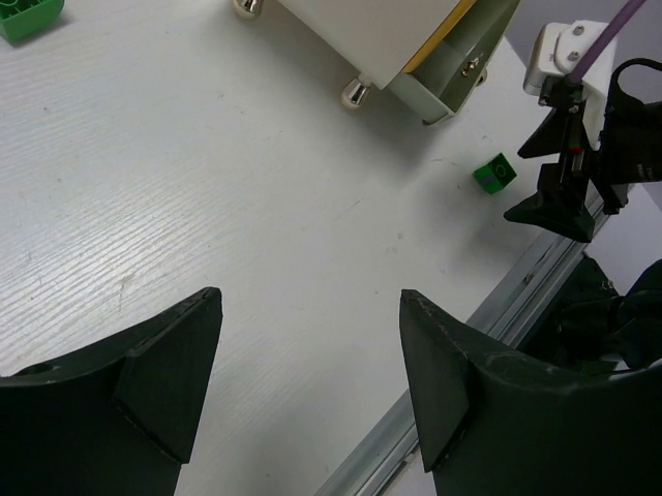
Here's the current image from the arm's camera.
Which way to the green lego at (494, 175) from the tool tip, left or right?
Right, as far as I can tell.
